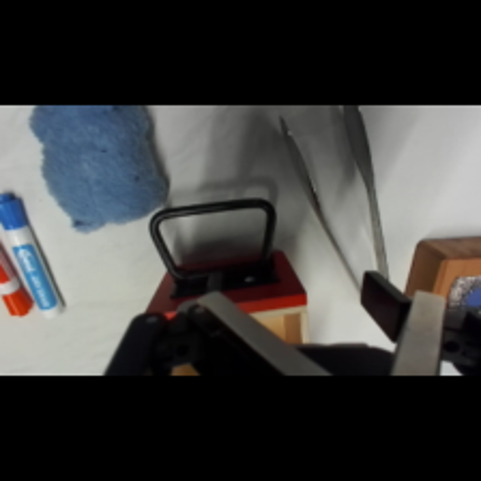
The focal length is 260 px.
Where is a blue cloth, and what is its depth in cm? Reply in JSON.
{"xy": [101, 168], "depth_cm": 17.4}
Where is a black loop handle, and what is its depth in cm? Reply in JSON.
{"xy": [200, 209], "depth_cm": 20.5}
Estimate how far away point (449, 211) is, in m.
0.257
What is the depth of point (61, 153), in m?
0.170
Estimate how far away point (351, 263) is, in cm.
27.4
